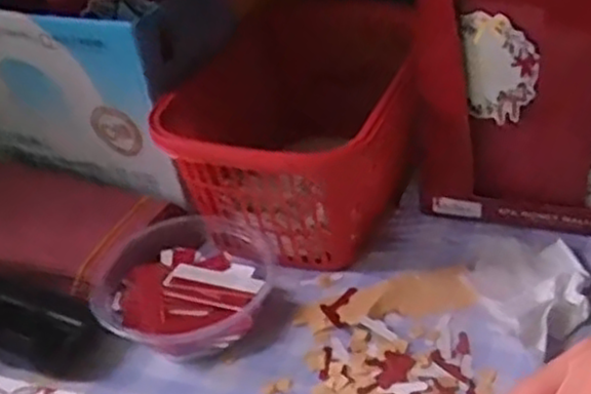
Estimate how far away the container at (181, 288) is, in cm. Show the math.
Opposite edges: (93, 289), (272, 289)
Actual span ≈ 11.8 cm
Span in the image = 272 - 93 = 179 px
Focal length ≈ 740 px
Depth = focal length · actual span / span in the image = 740 · 11.8 / 179 = 48.8 cm
